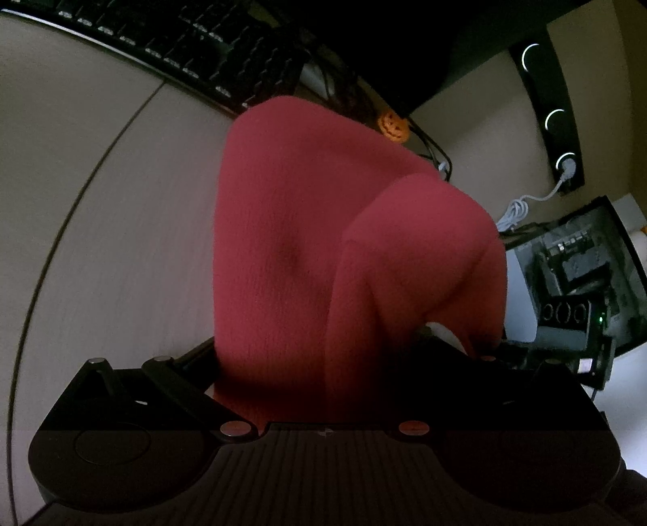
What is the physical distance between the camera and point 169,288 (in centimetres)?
13.7

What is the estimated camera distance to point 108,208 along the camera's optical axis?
0.123m

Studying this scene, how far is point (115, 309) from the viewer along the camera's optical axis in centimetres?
11.2

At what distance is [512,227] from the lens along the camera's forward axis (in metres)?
0.658

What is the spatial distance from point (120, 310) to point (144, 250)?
0.035 metres

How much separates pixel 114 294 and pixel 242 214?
7.4 centimetres

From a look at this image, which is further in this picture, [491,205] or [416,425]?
[491,205]

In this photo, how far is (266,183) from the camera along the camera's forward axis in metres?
0.148

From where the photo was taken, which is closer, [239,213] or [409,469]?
[409,469]

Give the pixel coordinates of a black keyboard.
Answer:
[194,53]

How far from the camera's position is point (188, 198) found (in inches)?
6.51

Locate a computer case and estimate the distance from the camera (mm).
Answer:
(574, 283), 500 mm

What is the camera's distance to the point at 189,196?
0.546 feet

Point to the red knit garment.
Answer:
(307,243)

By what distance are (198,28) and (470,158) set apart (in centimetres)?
52.6

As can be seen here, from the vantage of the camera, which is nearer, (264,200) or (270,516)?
(270,516)

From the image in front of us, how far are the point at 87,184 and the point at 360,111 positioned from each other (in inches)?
15.26

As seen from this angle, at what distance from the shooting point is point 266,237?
140mm

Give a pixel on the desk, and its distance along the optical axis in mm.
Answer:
(101, 211), 119 mm

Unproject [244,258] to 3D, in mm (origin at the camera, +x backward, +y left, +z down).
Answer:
(-135, 36, -4)

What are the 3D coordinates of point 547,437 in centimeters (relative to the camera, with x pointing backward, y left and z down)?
(-4.7, -5.3, 4.0)
